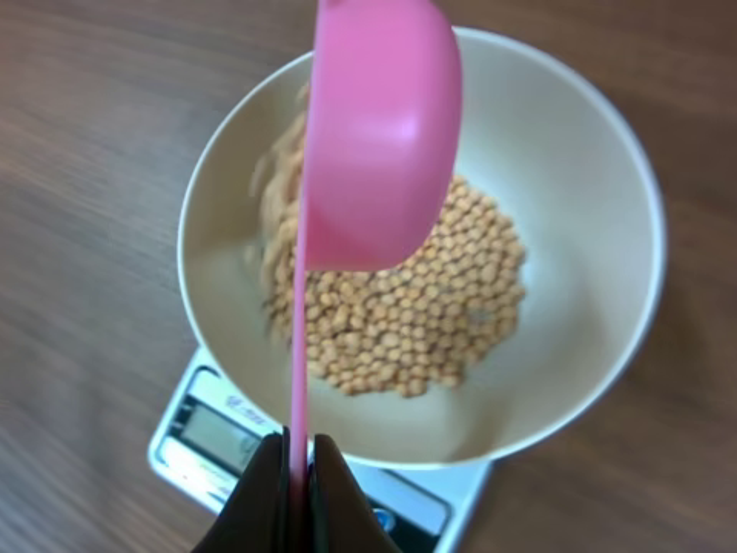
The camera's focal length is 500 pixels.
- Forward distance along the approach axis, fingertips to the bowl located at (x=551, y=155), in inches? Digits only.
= 5.2
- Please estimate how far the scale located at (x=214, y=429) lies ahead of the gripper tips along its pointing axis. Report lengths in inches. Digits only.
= 5.0
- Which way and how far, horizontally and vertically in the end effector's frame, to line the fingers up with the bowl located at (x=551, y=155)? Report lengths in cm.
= 10.2 right and 3.2 up
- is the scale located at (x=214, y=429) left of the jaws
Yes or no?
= Yes
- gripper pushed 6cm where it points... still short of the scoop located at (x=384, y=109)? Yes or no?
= No
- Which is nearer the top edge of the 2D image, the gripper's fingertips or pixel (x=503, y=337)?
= Pixel (x=503, y=337)
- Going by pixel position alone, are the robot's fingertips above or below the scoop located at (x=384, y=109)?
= Below
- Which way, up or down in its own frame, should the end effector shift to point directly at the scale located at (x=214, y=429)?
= down
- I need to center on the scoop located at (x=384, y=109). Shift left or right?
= right
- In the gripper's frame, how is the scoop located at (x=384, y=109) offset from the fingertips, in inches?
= 0.7 right, 2.4 up and 1.3 forward
